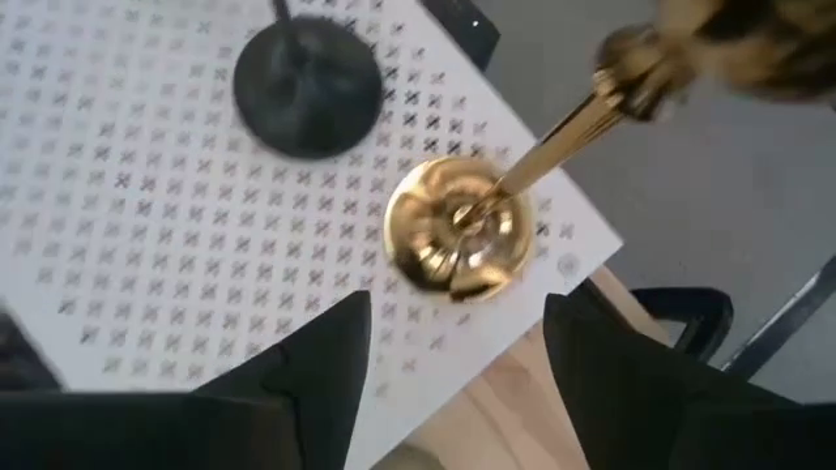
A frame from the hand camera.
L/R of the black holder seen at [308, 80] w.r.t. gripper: Left.
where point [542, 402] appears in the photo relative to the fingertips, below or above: Below.
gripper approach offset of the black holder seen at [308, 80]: 9 cm.
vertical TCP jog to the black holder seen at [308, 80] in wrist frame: 5 cm up.
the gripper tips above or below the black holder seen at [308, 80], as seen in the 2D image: Below.
